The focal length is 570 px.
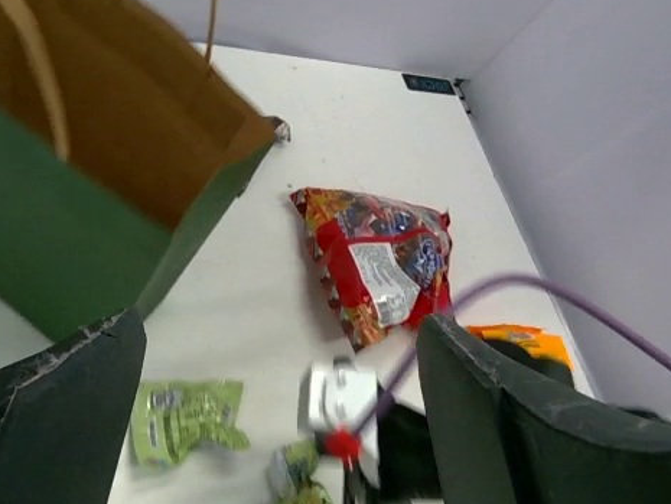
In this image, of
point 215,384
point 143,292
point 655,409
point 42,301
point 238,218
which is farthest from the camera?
point 655,409

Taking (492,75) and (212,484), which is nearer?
(212,484)

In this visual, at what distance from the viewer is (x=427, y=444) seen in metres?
0.389

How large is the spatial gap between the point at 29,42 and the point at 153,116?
101 mm

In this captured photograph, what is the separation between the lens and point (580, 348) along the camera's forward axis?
89.3 centimetres

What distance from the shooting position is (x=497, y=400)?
91mm

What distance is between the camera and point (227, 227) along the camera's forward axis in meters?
0.632

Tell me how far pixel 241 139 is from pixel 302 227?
314 millimetres

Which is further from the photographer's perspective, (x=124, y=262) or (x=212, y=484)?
(x=212, y=484)

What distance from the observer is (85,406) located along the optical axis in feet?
0.362

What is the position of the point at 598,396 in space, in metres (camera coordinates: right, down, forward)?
(0.390, 0.215, 0.862)

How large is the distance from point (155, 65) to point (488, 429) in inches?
14.08

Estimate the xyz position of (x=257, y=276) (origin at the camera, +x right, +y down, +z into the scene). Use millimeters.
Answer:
(-87, 27, 624)

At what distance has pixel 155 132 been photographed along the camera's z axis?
418 mm

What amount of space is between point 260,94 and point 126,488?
506 millimetres

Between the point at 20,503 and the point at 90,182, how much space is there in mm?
228

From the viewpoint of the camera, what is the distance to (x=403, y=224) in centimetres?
67.3

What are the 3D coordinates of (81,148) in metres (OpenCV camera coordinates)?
(-0.215, -0.088, 0.466)

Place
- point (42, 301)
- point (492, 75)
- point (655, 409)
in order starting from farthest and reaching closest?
1. point (492, 75)
2. point (655, 409)
3. point (42, 301)

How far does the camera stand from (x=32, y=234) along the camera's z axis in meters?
0.356

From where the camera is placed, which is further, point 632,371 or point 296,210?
point 632,371

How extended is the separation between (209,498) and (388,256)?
1.022ft

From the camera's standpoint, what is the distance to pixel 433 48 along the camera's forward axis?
0.913 meters
